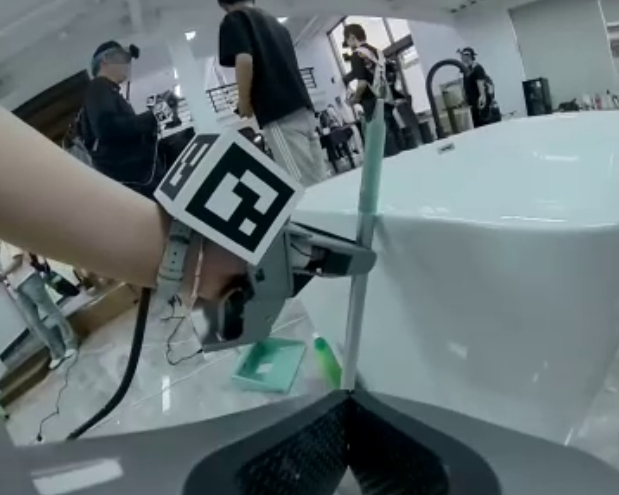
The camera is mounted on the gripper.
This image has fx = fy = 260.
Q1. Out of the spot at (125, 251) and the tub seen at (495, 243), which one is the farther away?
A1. the spot at (125, 251)

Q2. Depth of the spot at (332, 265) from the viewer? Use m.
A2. 0.237 m

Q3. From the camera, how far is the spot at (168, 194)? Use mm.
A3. 181 mm

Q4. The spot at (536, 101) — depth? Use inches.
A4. 124.5 in

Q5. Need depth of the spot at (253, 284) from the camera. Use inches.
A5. 8.0 in

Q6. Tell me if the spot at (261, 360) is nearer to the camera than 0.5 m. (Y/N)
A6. N

